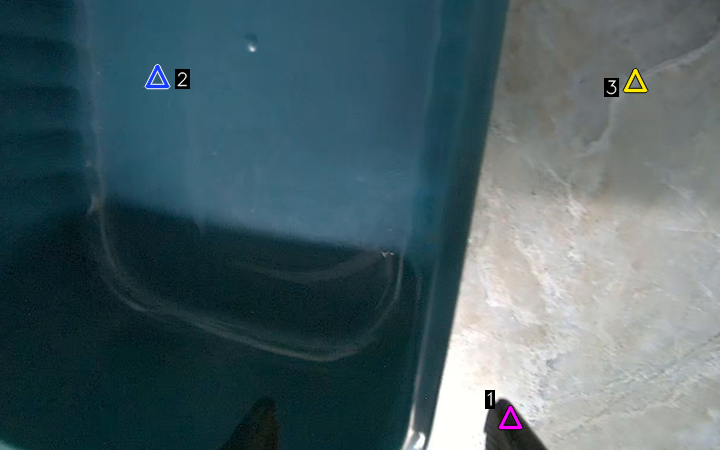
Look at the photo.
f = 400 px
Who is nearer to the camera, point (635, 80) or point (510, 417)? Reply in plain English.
Point (510, 417) is closest.
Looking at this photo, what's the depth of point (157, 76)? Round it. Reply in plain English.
Depth: 6 inches.
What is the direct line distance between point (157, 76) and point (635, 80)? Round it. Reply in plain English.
Around 7 inches.
